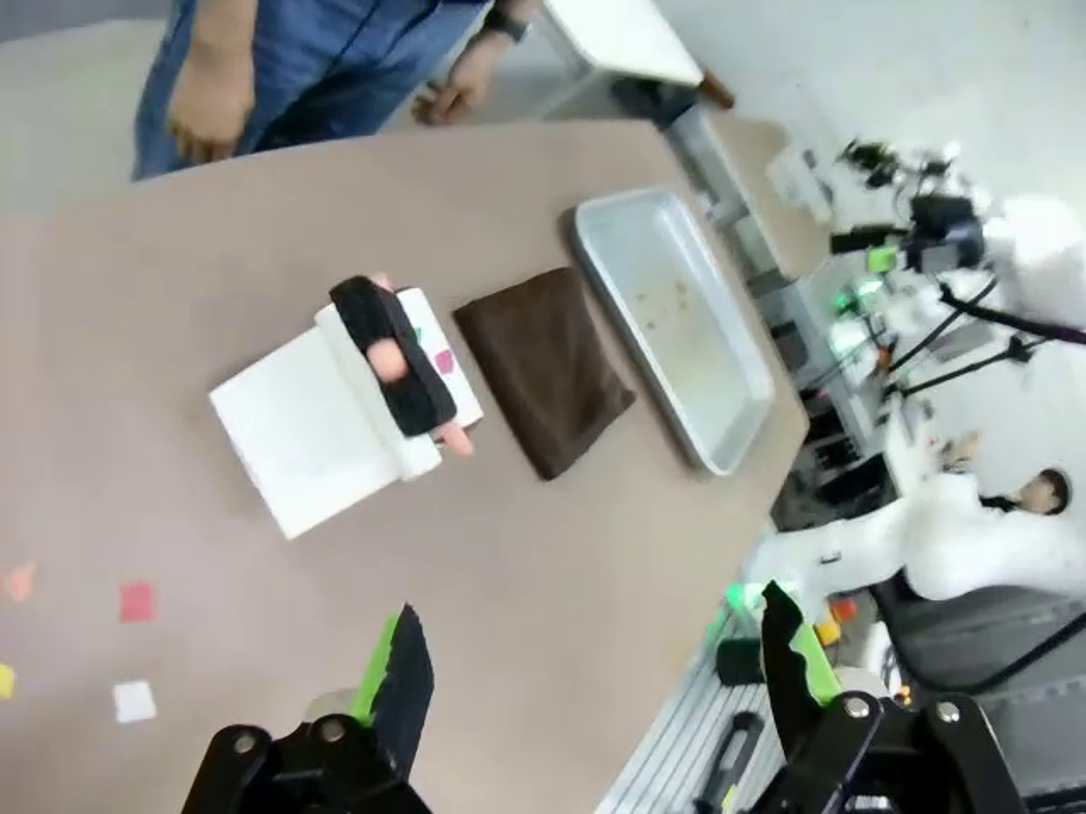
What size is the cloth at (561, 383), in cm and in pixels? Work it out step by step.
Actual span ≈ 16.0 cm
Opposite edges: (512, 287), (591, 442)
Span in the image = √((591 - 512)² + (442 - 287)²) = 174 px
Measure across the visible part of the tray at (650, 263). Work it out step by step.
Actual span ≈ 36.0 cm
Opposite edges: (614, 197), (747, 446)
Span in the image = √((747 - 614)² + (446 - 197)²) = 282 px
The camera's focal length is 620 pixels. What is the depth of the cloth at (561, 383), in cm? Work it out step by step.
Depth = focal length × actual span / span in the image = 620 × 16.0 / 174 = 57.0 cm
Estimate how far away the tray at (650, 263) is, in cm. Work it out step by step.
Depth = focal length × actual span / span in the image = 620 × 36.0 / 282 = 79.1 cm
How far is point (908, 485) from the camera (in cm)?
191.1
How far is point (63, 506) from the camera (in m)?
0.26
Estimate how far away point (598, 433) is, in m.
0.58
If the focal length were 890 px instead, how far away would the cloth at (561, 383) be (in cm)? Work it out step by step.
Depth = focal length × actual span / span in the image = 890 × 16.0 / 174 = 81.8 cm
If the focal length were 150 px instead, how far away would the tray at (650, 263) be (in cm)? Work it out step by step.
Depth = focal length × actual span / span in the image = 150 × 36.0 / 282 = 19.1 cm
